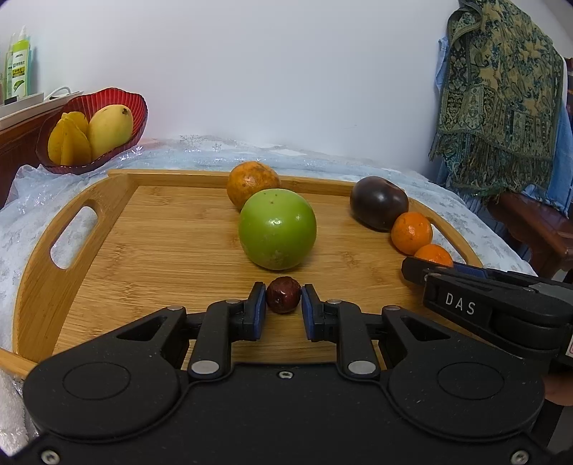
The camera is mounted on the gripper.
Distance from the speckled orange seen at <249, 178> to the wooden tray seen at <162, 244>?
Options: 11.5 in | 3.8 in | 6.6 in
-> 3.8 in
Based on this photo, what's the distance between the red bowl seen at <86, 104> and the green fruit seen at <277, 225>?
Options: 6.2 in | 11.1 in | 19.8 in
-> 19.8 in
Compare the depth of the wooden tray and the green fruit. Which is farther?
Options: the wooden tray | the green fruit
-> the wooden tray
